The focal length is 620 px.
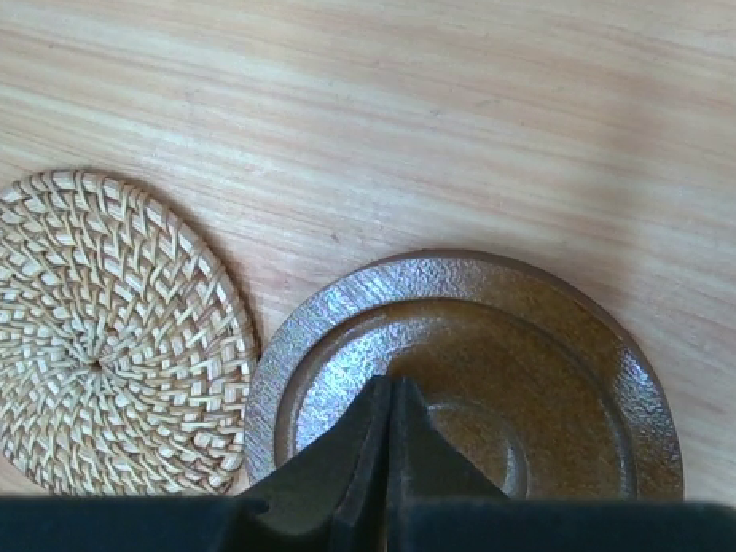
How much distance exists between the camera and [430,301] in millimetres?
141

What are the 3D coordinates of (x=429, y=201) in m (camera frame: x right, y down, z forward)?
(0.015, -0.017, 0.147)

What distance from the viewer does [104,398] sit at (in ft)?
0.608

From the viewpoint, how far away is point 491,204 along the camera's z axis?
0.142 metres

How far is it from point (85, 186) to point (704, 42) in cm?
15.5

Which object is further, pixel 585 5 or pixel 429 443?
pixel 585 5

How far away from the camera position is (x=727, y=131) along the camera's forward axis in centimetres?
12.3

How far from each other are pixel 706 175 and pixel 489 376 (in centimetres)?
6.3

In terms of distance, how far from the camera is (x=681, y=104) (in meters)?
0.125

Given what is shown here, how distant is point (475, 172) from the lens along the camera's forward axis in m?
0.142

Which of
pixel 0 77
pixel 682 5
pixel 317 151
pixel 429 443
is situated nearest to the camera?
pixel 429 443

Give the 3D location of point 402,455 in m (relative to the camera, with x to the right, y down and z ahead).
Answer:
(0.005, 0.027, 0.093)

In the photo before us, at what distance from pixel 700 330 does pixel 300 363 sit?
0.310 feet

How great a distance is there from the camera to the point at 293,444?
0.530ft

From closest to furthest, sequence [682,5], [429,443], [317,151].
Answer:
[429,443] → [682,5] → [317,151]

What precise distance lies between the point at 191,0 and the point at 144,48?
0.018 metres

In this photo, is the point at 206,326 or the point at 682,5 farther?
the point at 206,326

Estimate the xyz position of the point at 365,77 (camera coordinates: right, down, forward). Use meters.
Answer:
(0.000, -0.046, 0.146)

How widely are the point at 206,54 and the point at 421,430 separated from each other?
0.108m

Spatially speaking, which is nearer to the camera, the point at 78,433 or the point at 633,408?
the point at 633,408

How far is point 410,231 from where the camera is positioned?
0.492 feet

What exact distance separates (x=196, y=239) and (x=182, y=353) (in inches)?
1.27

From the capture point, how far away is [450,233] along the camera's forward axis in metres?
0.147
